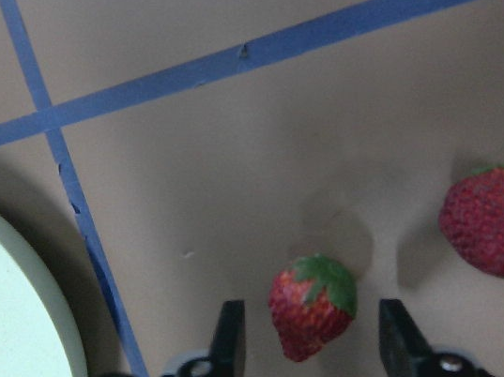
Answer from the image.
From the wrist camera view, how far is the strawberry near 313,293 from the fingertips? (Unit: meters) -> Estimated at 0.017 m.
